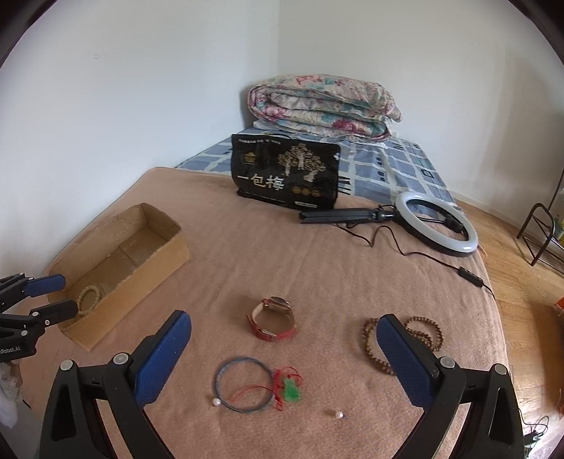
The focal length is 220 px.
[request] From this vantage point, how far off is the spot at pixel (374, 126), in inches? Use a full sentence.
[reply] The spot at pixel (374, 126) is at a depth of 36.9 in.
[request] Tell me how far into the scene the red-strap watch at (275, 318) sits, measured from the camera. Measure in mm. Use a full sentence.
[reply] The camera sees the red-strap watch at (275, 318) at a depth of 284 mm.
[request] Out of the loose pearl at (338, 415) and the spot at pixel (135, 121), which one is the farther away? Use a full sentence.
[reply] Comparing the spot at pixel (135, 121) and the loose pearl at (338, 415), the more distant object is the spot at pixel (135, 121).
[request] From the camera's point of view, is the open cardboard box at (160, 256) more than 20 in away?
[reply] no
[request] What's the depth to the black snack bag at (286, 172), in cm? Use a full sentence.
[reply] From the viewpoint of this photo, the black snack bag at (286, 172) is 45.1 cm away.
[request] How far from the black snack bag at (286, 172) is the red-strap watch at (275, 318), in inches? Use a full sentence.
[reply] The vector from the red-strap watch at (275, 318) to the black snack bag at (286, 172) has a length of 11.4 in.
